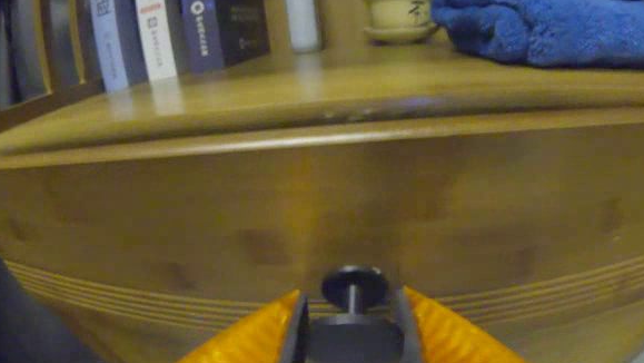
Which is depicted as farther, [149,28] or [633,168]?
[149,28]

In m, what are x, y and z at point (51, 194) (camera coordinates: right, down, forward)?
(-0.142, 0.010, 0.152)

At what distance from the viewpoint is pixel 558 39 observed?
0.138 metres

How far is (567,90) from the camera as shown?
11.7 cm

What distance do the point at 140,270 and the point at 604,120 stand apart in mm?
220

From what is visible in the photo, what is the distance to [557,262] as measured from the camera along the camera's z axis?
13.5 centimetres

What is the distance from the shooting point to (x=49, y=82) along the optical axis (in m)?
0.252

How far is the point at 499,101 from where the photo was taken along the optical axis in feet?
0.395

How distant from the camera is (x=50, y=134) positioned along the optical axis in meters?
0.161

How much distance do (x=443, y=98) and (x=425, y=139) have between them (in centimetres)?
2.2

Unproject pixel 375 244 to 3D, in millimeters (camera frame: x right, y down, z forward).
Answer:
(20, 28, 138)

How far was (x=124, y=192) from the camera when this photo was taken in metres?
0.142

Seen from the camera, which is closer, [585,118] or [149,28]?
[585,118]

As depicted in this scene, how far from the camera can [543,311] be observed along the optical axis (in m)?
0.149

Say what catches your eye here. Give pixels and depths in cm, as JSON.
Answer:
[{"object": "table", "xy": [301, 97], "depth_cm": 14.0}, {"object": "folded blue towel", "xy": [568, 27], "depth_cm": 13.4}, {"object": "drawer", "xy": [368, 203], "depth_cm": 13.0}, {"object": "saucer", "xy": [399, 11], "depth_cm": 31.3}]

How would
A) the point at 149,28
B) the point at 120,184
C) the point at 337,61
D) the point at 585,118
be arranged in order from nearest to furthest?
the point at 585,118 → the point at 120,184 → the point at 337,61 → the point at 149,28

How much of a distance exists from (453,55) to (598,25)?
11.2 cm

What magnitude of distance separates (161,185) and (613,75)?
0.221m
